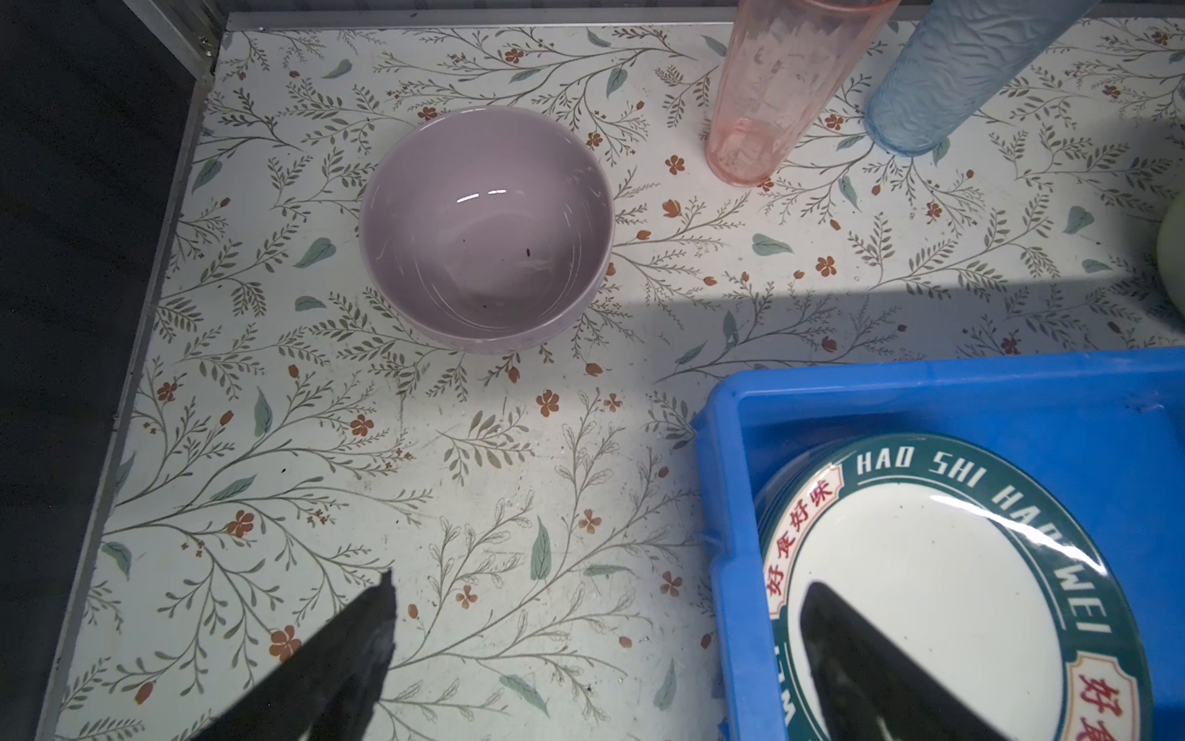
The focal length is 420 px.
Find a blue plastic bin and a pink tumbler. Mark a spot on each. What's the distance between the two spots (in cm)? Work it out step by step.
Blue plastic bin: pixel (1080, 415), depth ≈ 29.0 cm
Pink tumbler: pixel (800, 42), depth ≈ 22.4 cm
Difference across the image ≈ 30.1 cm
Depth difference = 29.0 - 22.4 = 6.6 cm
Distance = √(difference across the image² + depth difference²) = √(30.1² + 6.6²) = 30.8 cm
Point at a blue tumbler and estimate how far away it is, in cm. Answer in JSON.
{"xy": [977, 39], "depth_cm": 26.4}
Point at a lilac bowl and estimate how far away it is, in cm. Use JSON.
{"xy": [487, 202], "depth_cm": 32.9}
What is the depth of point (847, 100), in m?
0.366
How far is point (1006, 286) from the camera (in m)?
0.321
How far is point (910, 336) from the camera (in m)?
0.310
